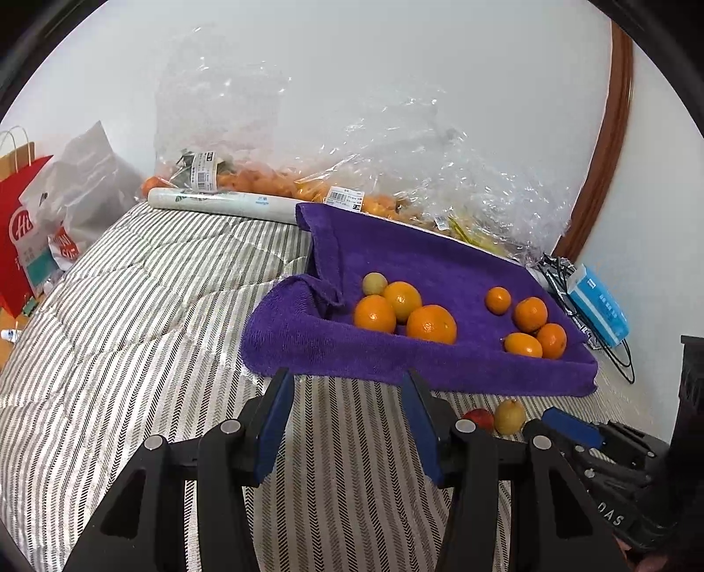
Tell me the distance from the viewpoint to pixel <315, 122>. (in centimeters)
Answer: Approximately 36.7 cm.
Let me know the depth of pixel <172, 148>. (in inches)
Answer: Approximately 9.7 in.
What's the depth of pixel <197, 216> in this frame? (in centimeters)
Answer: Approximately 29.9 cm.
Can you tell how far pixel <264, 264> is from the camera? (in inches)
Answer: Approximately 10.1 in.
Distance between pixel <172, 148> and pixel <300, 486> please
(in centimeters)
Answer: Approximately 37.8 cm.
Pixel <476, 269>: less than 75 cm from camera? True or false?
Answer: True.
